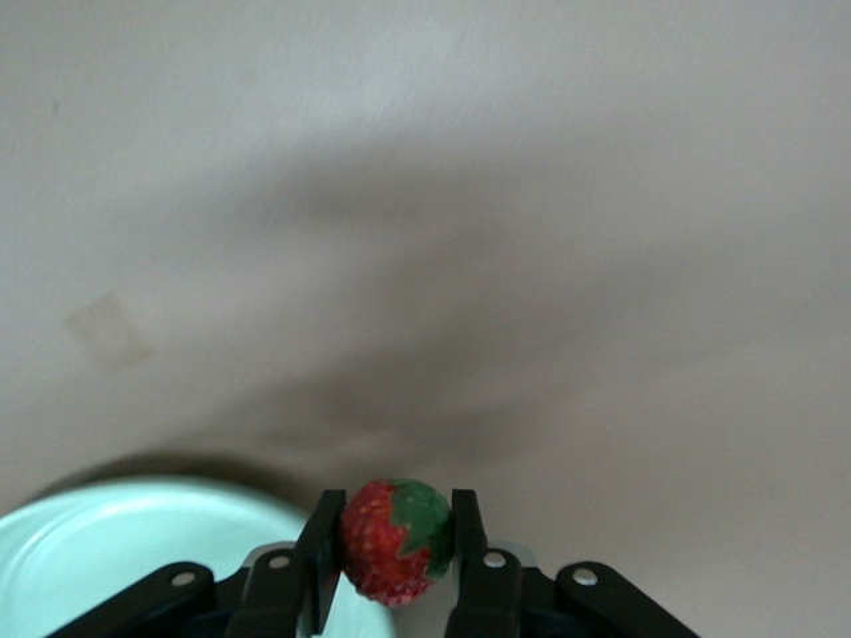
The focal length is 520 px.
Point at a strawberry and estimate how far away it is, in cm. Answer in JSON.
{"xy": [390, 541], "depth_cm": 12.9}
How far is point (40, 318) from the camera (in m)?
0.197
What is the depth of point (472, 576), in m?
0.111
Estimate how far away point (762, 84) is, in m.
0.188
